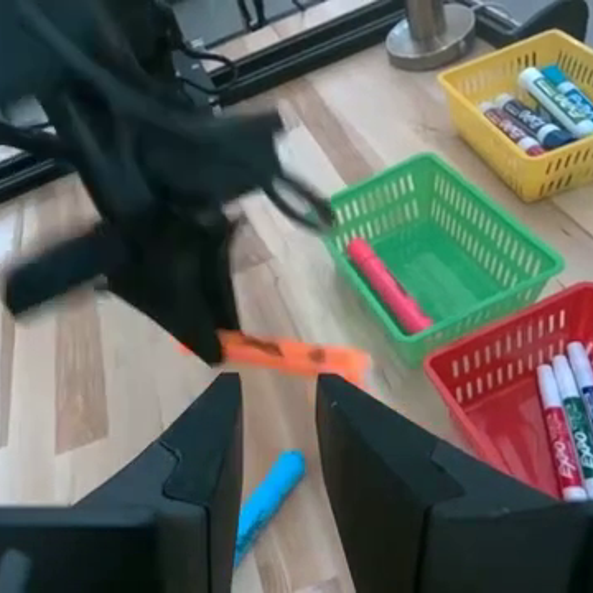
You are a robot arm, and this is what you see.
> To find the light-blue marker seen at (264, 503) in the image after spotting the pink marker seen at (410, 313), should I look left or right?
Left
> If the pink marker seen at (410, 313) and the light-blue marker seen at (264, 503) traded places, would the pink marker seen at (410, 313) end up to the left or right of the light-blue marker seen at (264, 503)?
Left
